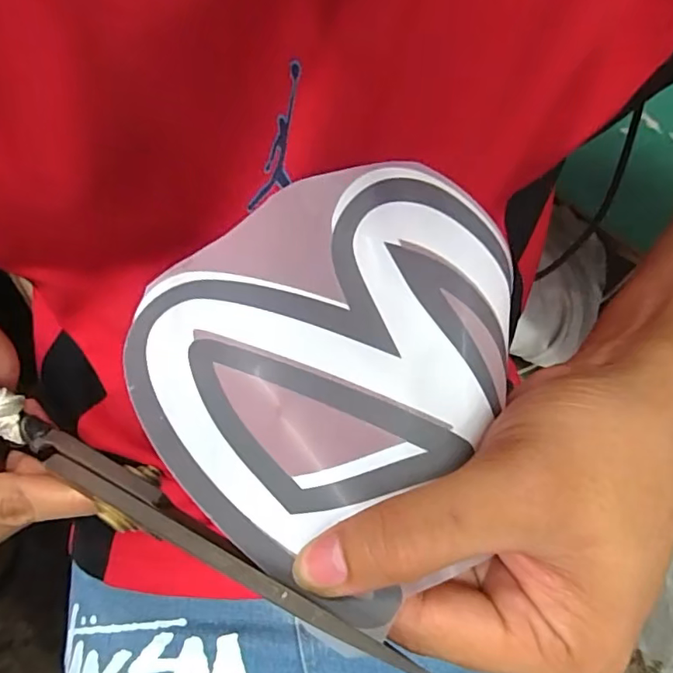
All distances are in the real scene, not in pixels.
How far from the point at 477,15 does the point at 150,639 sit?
0.363 meters

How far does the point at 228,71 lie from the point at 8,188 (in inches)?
4.15

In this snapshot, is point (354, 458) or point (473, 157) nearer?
point (354, 458)

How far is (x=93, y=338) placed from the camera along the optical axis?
0.329m

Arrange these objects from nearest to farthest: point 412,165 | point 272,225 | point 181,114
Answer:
point 412,165 → point 272,225 → point 181,114

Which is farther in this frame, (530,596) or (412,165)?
(412,165)

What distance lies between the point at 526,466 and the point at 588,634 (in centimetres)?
4.8

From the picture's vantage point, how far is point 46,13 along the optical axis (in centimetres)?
19.7

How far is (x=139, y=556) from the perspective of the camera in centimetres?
35.2

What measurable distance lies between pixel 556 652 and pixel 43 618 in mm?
1126

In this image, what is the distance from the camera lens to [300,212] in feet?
0.643

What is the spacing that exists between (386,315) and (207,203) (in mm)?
123

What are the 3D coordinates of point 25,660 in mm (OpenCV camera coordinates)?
(-563, 584, 896)

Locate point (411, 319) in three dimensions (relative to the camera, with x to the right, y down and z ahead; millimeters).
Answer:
(21, -3, 158)

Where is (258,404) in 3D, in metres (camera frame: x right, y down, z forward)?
(-0.025, 0.023, 0.173)

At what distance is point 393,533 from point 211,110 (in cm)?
17.5

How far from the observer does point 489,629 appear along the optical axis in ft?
0.413

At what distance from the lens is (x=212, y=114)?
22.5 cm

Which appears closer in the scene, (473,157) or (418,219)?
(418,219)

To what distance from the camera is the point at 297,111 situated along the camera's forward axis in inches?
8.68

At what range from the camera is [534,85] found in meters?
0.214

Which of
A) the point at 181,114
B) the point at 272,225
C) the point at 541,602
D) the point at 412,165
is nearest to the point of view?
the point at 541,602

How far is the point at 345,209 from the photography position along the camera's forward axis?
7.03 inches
